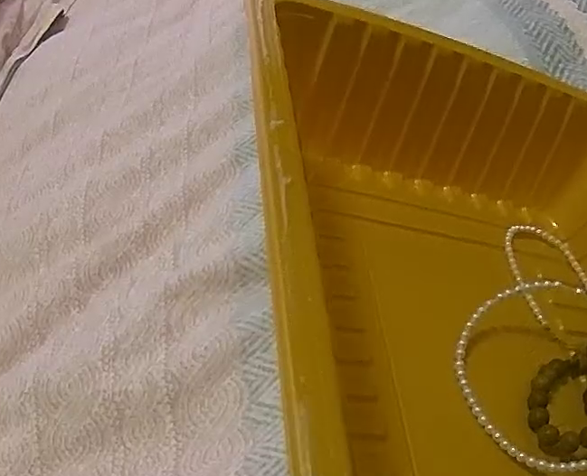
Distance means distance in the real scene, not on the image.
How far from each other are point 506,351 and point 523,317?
26mm

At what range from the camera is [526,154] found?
0.316m

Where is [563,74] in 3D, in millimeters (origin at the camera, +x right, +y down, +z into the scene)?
(181, -117, 430)

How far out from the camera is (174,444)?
0.284 metres

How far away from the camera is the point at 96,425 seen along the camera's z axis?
300mm

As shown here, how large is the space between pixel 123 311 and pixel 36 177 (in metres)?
0.205

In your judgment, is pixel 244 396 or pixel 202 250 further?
pixel 202 250

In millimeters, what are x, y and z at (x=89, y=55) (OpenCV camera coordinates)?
(-211, -193, 661)

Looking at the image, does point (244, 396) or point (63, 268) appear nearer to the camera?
point (244, 396)

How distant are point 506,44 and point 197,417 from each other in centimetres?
34.5

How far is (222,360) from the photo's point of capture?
1.015ft

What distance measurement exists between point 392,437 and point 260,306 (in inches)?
5.31

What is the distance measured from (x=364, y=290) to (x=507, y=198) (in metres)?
0.119

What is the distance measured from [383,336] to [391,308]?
0.014 m

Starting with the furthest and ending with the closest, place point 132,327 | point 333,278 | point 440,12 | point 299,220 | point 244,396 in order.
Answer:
point 440,12, point 132,327, point 244,396, point 333,278, point 299,220

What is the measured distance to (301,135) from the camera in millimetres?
291

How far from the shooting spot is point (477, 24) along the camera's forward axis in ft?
1.632

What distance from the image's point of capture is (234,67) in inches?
21.08

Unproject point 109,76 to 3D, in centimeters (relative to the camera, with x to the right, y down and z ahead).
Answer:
(-17.1, -15.3, 60.2)

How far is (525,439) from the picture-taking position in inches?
8.64

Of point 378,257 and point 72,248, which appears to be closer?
point 378,257

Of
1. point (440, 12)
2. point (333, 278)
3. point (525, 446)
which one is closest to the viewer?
point (525, 446)

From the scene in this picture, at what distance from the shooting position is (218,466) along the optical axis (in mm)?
271
